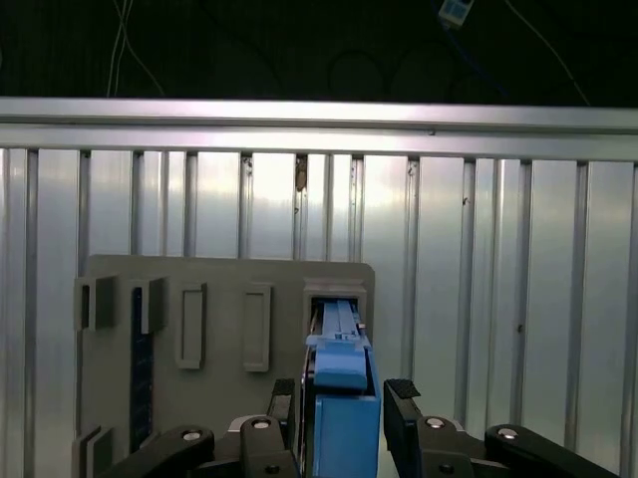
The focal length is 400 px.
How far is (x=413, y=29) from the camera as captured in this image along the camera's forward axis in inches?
43.37

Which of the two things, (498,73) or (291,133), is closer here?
(291,133)

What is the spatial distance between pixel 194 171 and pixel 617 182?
0.30 metres

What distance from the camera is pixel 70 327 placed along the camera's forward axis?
11.49 inches

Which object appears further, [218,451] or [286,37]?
[286,37]

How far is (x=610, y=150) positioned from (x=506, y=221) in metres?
0.09

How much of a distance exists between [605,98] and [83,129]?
1316mm

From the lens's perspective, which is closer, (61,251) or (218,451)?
(218,451)

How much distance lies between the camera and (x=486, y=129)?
0.28m

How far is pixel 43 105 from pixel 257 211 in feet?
0.58

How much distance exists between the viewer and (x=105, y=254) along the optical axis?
0.29 metres

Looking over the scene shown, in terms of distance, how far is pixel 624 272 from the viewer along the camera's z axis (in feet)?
0.92

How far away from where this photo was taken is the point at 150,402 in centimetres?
28.0

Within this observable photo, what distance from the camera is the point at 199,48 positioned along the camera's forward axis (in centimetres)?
114.0

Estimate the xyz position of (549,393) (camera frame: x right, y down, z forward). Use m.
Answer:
(0.169, 0.109, 0.284)

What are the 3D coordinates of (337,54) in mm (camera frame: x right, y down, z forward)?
(59, -537, 1116)

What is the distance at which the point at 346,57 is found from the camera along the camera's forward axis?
1115mm

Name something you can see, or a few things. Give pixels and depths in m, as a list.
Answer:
- disk [345,437]: 0.126 m
- grey moulded fixture plate [223,398]: 0.281 m
